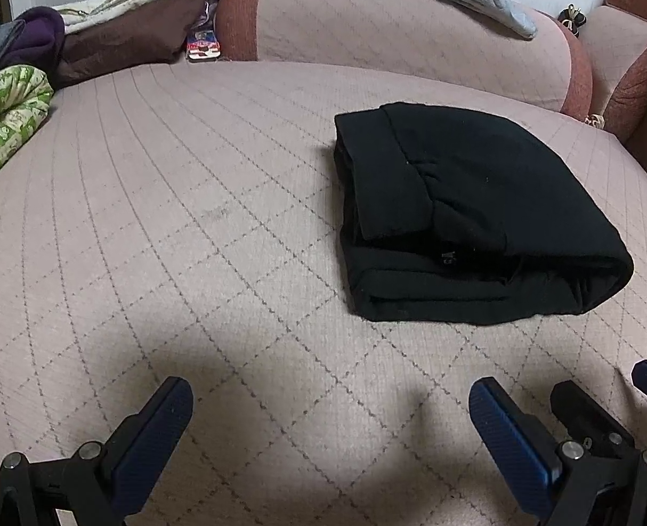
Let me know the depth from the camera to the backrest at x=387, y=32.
Roughly 48.9 cm from the viewpoint.
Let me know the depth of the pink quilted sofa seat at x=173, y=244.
Roughly 20.3 cm from the viewpoint.
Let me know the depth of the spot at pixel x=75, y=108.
Roughly 38.8 cm from the viewpoint.
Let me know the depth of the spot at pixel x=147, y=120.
Roughly 33.6 cm from the viewpoint.
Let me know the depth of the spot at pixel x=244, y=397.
Roughly 14.1 cm from the viewpoint.
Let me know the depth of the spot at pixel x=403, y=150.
Roughly 19.9 cm from the viewpoint.
